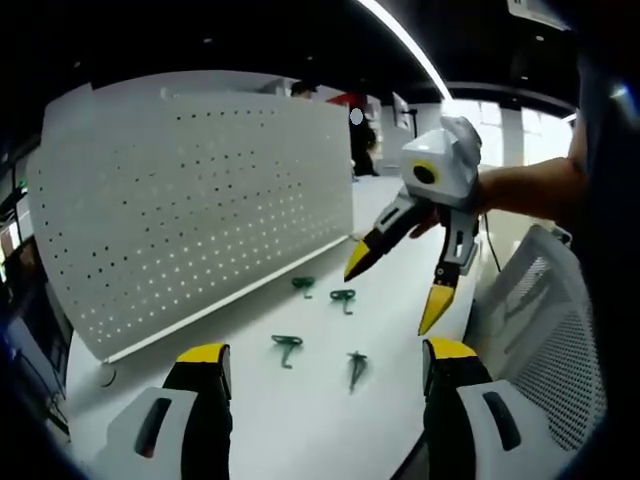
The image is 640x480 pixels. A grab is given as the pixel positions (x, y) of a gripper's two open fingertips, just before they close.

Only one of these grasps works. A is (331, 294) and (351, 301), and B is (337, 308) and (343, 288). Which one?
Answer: B

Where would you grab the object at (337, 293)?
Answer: [[337, 307], [350, 288]]

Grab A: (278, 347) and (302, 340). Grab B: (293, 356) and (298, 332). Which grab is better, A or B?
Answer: B

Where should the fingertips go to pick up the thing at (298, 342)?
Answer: [[263, 345], [313, 340]]

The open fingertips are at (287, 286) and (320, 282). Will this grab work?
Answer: Yes

